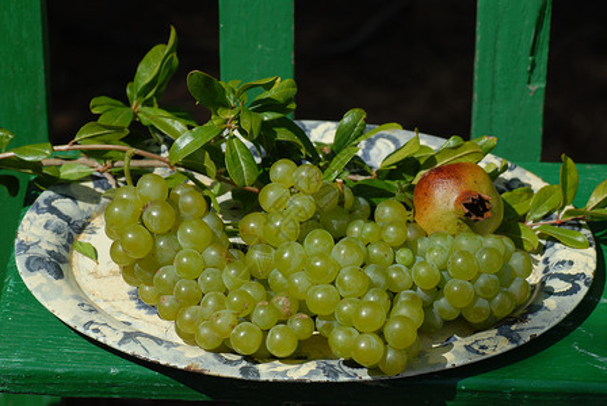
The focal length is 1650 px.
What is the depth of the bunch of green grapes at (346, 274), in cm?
103.5
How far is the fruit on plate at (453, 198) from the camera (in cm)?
111.1
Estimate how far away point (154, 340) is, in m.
1.059
